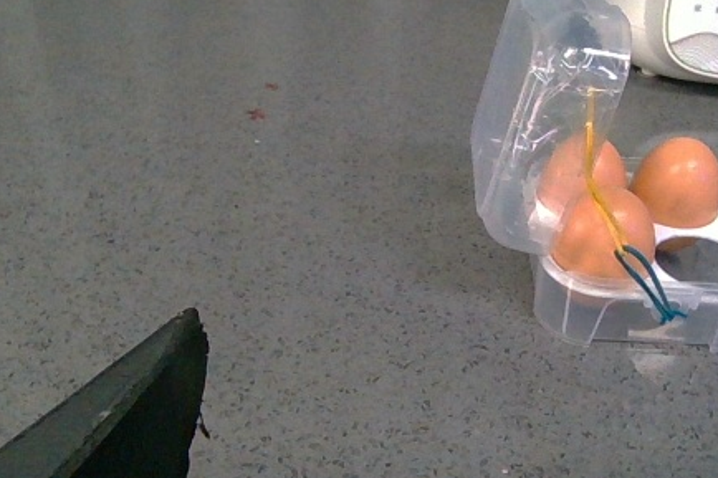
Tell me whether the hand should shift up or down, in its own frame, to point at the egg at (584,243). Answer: down
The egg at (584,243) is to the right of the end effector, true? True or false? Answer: true
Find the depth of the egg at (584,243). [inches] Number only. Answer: 10.1
